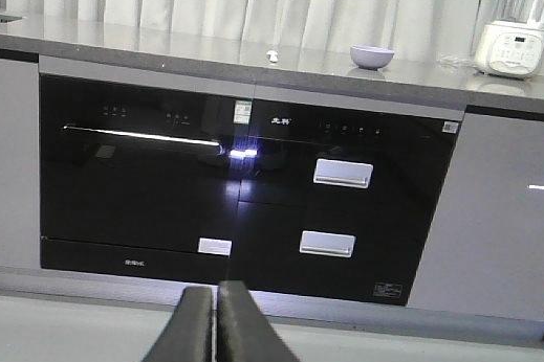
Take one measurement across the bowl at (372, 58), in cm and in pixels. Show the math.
Real size ≈ 11.9 cm
Opposite edges: (350, 56), (390, 60)
Apparent size = sqrt((390 - 350)^2 + (60 - 56)^2) = 40 px
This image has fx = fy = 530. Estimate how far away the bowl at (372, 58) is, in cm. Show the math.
Depth = focal length * real size / apparent size = 530 * 11.9 / 40 = 157.7 cm
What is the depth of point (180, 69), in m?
1.392
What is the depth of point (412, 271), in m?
1.640
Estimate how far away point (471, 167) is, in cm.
149.7
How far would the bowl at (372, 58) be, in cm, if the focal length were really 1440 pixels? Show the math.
Depth = focal length * real size / apparent size = 1440 * 11.9 / 40 = 428.4 cm
